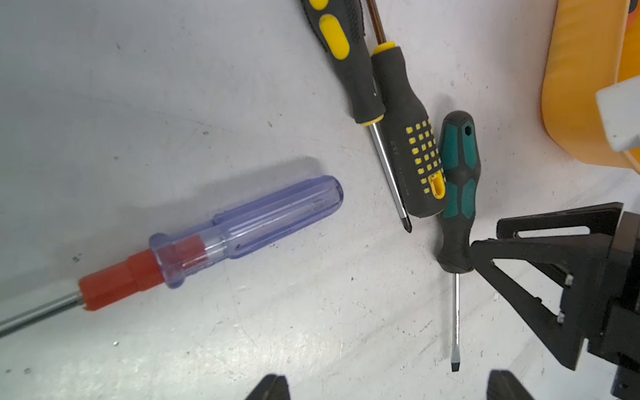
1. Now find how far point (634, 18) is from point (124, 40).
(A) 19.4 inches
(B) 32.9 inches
(A)
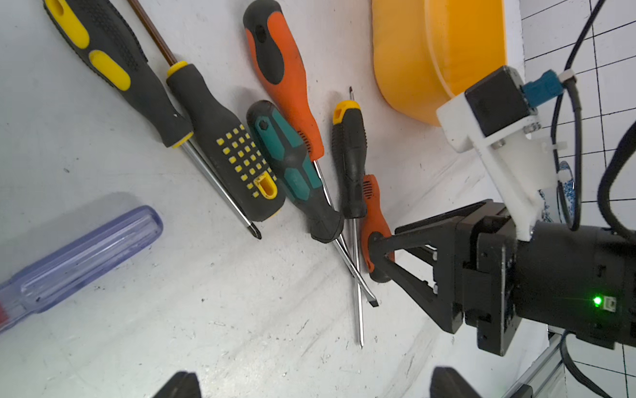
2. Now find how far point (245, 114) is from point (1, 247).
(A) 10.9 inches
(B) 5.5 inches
(B)
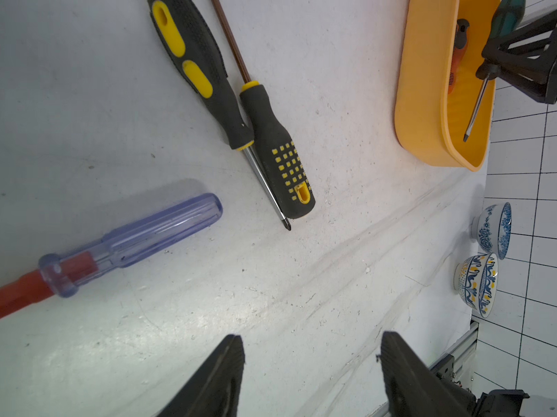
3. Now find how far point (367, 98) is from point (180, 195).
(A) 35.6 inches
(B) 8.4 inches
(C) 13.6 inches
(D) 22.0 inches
(B)
